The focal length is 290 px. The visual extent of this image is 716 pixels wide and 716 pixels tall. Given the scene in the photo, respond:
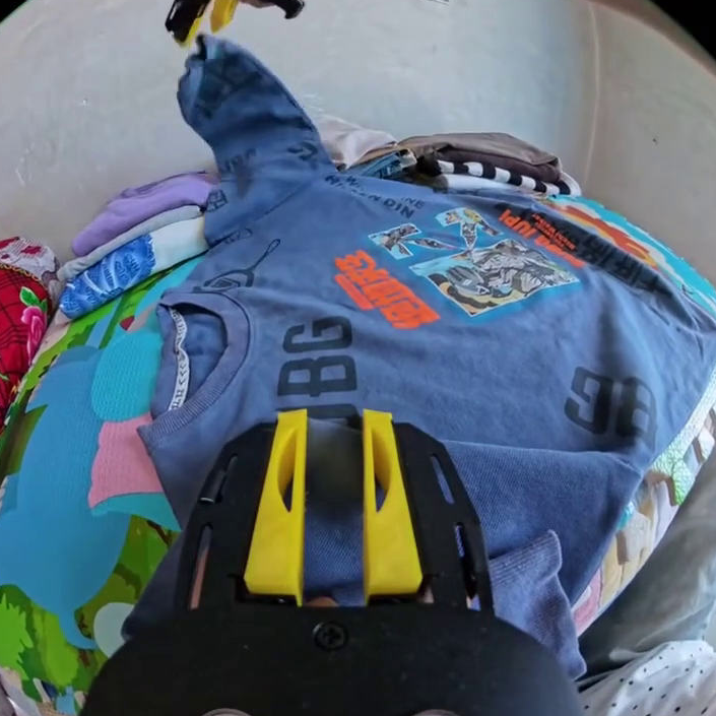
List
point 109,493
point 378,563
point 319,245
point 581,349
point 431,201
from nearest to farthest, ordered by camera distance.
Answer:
point 378,563, point 109,493, point 581,349, point 319,245, point 431,201

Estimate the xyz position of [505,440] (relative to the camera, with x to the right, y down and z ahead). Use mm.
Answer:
(108, 56, 189)

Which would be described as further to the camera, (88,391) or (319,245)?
(319,245)

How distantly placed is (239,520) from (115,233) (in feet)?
2.25

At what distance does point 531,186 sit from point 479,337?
0.63 m

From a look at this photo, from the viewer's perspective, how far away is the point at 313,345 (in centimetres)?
27.6

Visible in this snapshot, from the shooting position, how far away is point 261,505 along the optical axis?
0.07 meters

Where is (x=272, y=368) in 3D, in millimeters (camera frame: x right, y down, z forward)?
(-79, 8, 260)

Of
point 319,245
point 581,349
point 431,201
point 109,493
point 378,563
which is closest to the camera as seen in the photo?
point 378,563

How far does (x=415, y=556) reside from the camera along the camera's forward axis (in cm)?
6.0

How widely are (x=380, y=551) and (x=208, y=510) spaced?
50 mm

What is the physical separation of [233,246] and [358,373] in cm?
39.1

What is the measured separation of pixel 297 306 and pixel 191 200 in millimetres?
410

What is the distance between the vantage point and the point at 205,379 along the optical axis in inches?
10.17

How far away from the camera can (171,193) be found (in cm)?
49.4

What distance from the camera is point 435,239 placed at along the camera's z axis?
418 millimetres

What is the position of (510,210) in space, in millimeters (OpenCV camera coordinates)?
(278, -278, 461)

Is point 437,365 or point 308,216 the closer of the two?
point 437,365

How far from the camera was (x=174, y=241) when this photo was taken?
471 mm

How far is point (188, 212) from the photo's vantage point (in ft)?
1.60

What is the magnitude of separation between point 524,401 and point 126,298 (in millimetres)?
657

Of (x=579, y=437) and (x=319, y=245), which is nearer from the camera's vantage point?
(x=579, y=437)

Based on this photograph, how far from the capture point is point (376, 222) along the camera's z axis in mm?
461
